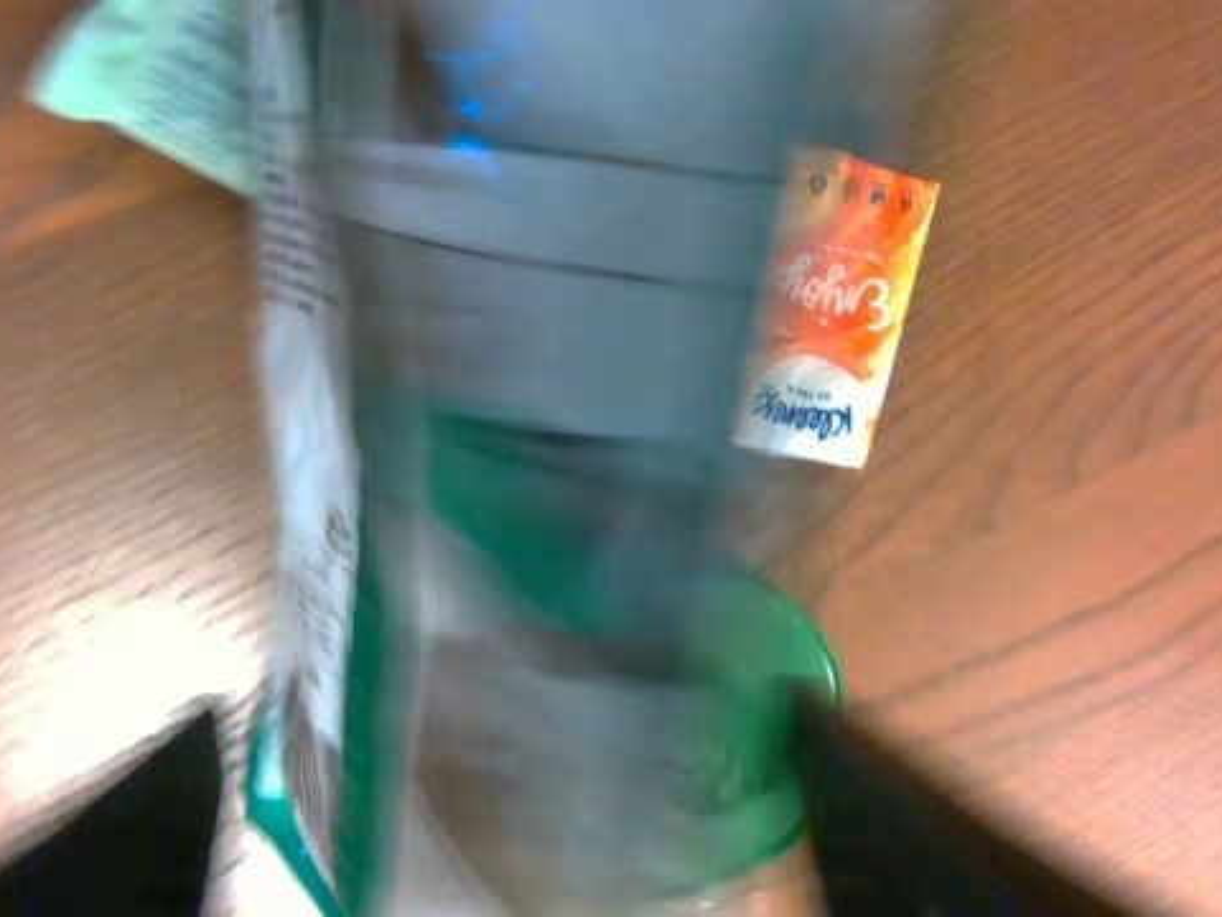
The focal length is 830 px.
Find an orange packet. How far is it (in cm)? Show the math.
Location: (854, 220)
Opposite edges: (796, 454), (869, 163)
Apparent size = sqrt((869 - 796)^2 + (454 - 163)^2) = 300 px
Physical size ≈ 7.0 cm
Depth = focal length * physical size / apparent size = 830 * 7.0 / 300 = 19.4 cm
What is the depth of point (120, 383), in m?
0.184
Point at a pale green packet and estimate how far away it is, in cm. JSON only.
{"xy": [141, 64], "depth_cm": 15.9}
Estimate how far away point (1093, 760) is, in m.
0.303
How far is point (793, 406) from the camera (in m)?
0.201
